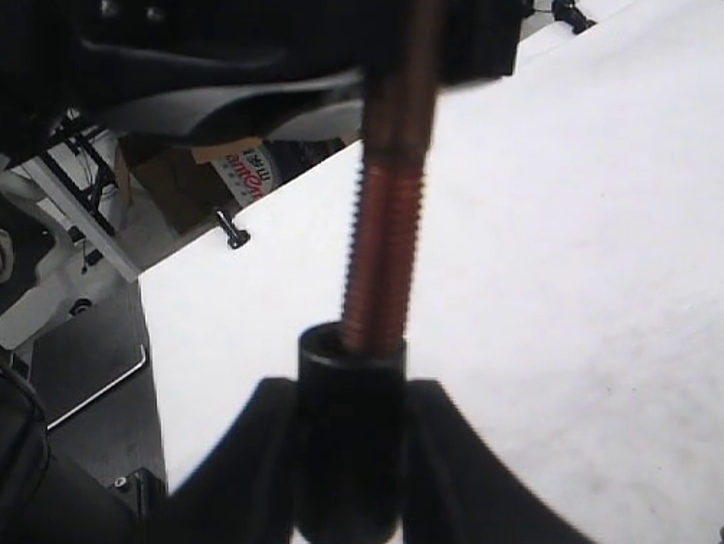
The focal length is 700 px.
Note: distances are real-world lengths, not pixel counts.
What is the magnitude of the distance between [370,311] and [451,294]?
1.397 feet

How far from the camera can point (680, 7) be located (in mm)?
633

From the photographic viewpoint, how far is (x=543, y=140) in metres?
0.602

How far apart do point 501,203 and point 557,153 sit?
67 millimetres

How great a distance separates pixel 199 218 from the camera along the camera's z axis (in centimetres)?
226.1

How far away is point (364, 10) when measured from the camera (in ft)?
0.271

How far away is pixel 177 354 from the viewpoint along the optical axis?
62.0cm

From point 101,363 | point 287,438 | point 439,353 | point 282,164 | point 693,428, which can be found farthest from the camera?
point 282,164

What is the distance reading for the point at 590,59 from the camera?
650 millimetres

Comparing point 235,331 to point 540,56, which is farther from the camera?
point 540,56

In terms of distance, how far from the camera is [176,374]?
602 millimetres

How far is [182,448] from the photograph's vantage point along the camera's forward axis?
1.763ft

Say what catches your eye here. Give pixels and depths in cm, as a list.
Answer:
- held sleeve [349,452]: 10.7 cm
- held bolt [382,230]: 9.6 cm

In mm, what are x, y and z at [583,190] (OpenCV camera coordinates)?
(168, -62, 537)

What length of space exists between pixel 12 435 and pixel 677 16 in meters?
0.619

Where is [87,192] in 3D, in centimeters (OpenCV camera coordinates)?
(-99.1, -28.9, 253.7)

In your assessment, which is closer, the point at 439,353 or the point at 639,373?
the point at 639,373

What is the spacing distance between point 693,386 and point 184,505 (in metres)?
0.372
